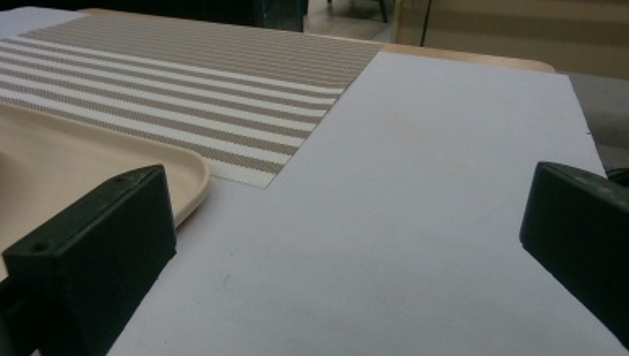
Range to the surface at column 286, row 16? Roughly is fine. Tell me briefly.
Maybe 194 centimetres.

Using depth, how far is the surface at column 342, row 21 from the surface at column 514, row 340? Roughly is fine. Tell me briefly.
Close to 339 centimetres.

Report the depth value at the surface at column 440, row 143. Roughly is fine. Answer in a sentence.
Its depth is about 25 centimetres.

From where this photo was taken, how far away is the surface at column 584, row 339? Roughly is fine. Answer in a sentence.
It's about 13 centimetres away.

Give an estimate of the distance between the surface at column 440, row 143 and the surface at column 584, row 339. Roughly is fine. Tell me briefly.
About 15 centimetres, straight-line.

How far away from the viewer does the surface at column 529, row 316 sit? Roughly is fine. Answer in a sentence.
The camera is 14 centimetres from the surface at column 529, row 316.

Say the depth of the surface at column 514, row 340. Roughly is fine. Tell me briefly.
13 centimetres or so.

